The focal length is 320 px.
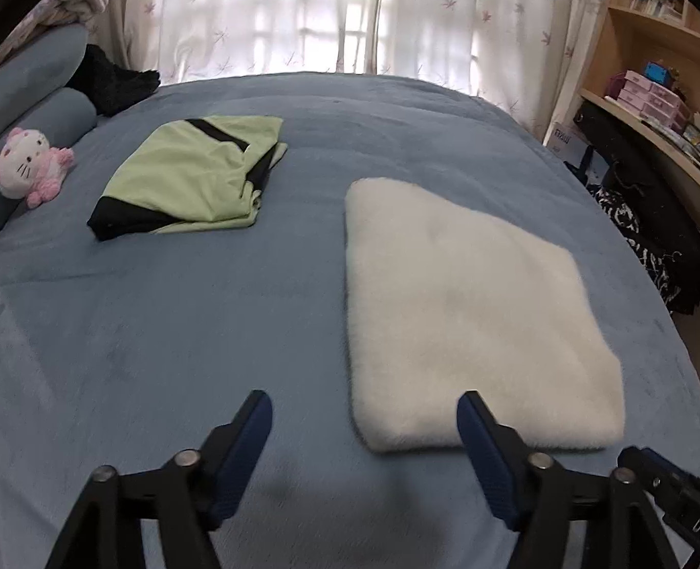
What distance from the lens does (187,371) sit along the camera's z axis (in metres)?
0.258

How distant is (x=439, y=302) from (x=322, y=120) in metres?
0.588

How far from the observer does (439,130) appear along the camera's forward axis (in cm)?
69.4

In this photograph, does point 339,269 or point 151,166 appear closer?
point 339,269

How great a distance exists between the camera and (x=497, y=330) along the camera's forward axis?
0.791ft

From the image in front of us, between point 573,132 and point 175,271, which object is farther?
point 573,132

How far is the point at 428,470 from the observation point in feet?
0.709

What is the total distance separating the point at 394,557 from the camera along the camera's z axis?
0.165 metres

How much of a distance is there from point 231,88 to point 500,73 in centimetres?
104.6

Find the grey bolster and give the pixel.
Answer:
[56,117]

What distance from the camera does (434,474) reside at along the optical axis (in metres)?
0.214

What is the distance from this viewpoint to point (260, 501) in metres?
0.189

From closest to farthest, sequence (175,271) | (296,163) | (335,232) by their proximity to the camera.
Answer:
(175,271) → (335,232) → (296,163)

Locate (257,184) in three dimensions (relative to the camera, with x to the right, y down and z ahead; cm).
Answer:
(-13.6, -14.9, 43.2)

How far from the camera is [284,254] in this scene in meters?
0.370

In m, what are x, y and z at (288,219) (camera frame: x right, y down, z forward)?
(-0.083, -0.088, 0.415)

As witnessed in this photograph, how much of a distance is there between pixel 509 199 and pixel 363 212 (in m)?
0.357

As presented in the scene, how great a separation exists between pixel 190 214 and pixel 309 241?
169 millimetres

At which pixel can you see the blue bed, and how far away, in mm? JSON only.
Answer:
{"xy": [157, 337], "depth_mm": 278}
